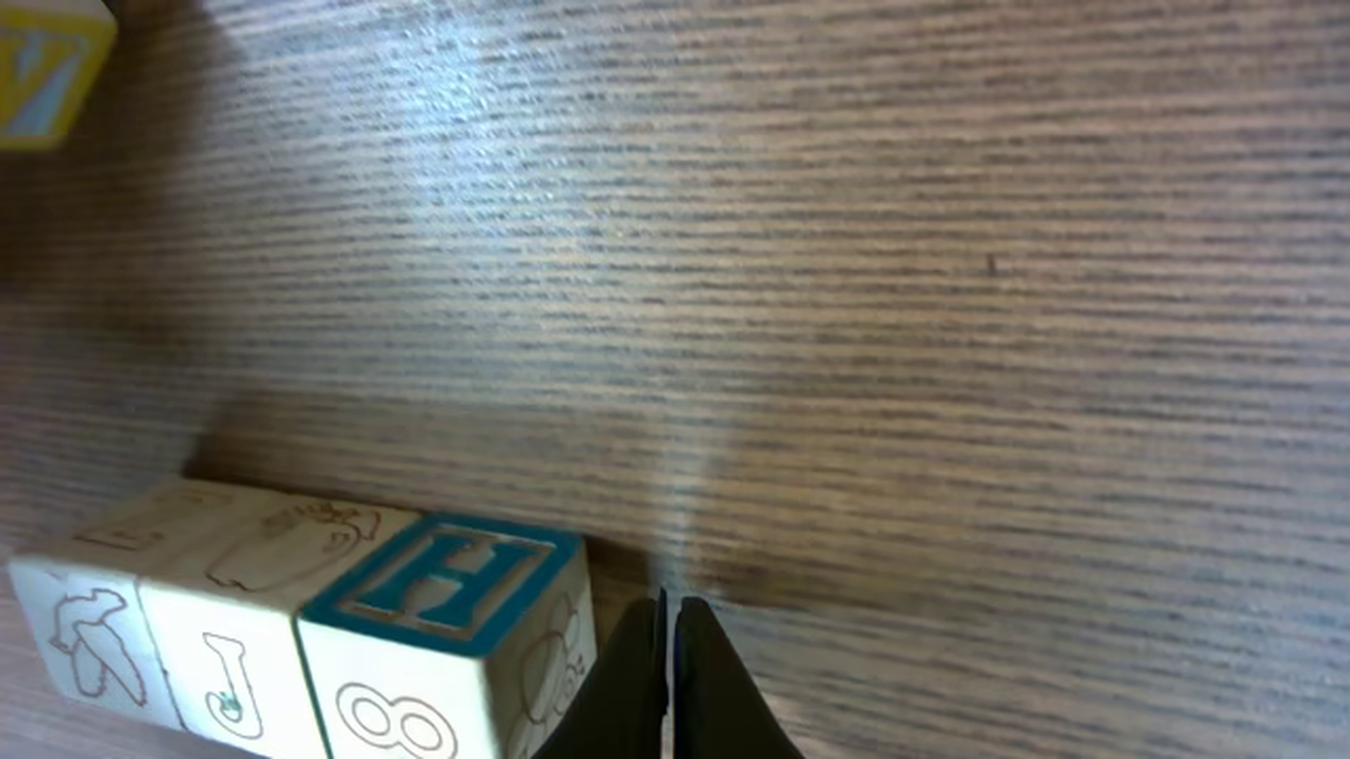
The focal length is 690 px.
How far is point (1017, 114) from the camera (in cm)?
7.1
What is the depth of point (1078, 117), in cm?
7.0
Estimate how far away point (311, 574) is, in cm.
10.0
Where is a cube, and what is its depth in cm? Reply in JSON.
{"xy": [448, 635], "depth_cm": 8.7}
